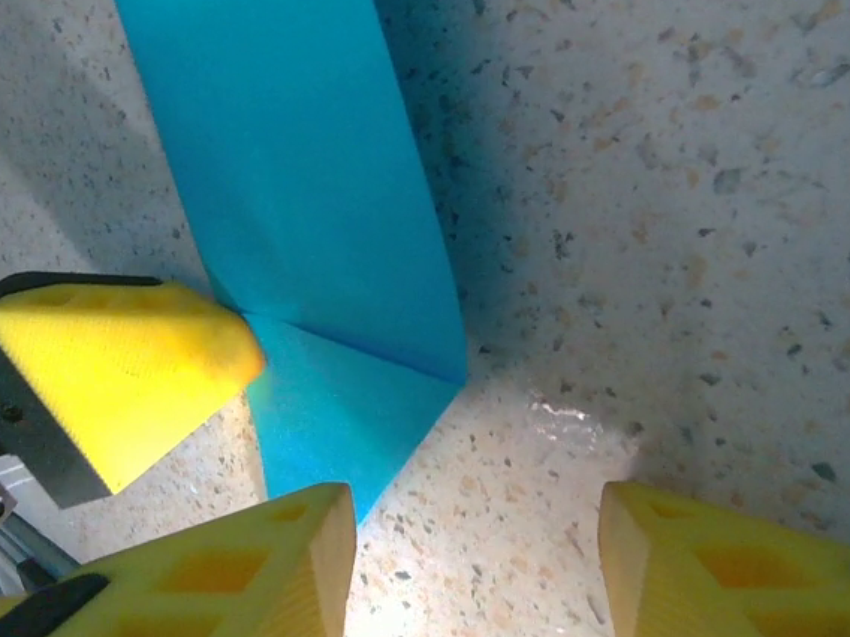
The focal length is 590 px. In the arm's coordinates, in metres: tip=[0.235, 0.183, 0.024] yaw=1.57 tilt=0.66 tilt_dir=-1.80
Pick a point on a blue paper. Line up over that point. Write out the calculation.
Blue paper: pixel (258, 42)
Where the gripper would land: (534, 460)
Offset right in the image ~ -0.059 m
Offset up in the image ~ 0.073 m
Image right, in the arm's axes = (cos(yaw), sin(yaw)) = (cos(1.57), sin(1.57)) = (0.001, 1.000)
Image up, in the arm's axes = (-sin(yaw), cos(yaw)) = (-1.000, 0.001)
Move = offset right * image right + offset up * image up = -0.059 * (0.001, 1.000) + 0.073 * (-1.000, 0.001) = (-0.073, -0.059) m
Target = tip + move = (0.235, 0.183) + (-0.073, -0.059) = (0.162, 0.124) m
Length of the move = sqrt((-0.073)**2 + (-0.059)**2) = 0.094 m
Already lined up (within 0.02 m)? 0.094 >= 0.02, so no
